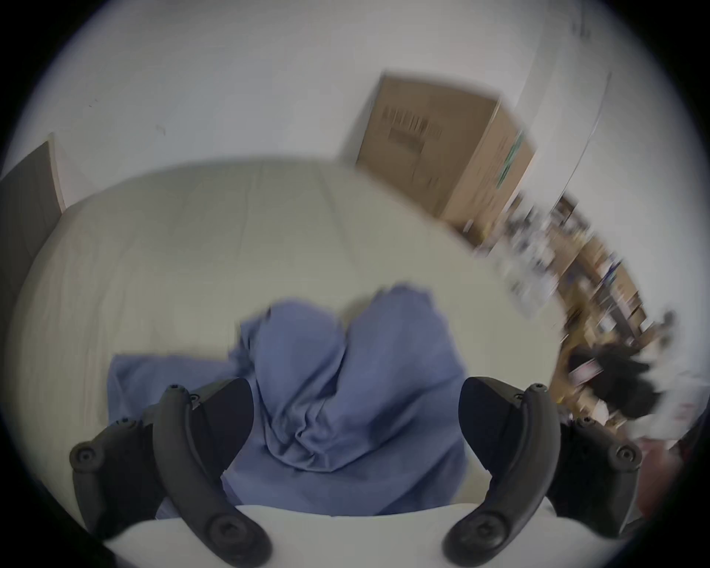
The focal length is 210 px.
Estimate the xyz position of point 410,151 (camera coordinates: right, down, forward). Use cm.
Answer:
(21.8, -52.5, 70.4)

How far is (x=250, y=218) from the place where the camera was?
52.2 centimetres

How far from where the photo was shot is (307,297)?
384mm

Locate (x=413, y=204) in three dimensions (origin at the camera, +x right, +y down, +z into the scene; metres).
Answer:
(0.224, -0.308, 0.751)

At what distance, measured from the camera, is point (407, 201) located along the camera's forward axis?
0.771m

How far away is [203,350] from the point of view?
0.787 feet

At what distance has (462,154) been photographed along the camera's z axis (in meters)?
0.542

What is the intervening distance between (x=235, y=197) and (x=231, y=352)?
22.21 inches

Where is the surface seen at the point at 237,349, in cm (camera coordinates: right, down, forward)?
(-16.6, 9.1, 26.0)

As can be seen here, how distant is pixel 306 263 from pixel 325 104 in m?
0.790

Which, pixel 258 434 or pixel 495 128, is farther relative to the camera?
pixel 495 128

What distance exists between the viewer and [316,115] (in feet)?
2.367

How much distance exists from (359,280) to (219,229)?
1.225 ft

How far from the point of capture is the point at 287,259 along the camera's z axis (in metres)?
0.445

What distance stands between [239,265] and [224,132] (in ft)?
2.151

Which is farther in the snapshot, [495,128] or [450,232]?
[450,232]

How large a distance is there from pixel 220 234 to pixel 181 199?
288mm

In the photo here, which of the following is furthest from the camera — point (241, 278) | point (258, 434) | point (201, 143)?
point (201, 143)

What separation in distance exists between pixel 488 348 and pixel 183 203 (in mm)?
967

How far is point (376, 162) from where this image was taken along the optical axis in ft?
2.842

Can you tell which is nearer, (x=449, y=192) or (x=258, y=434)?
(x=258, y=434)

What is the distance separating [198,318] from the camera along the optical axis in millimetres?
271

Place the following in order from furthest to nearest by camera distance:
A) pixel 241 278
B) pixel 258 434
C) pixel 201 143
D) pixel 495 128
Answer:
pixel 201 143 > pixel 495 128 > pixel 241 278 > pixel 258 434
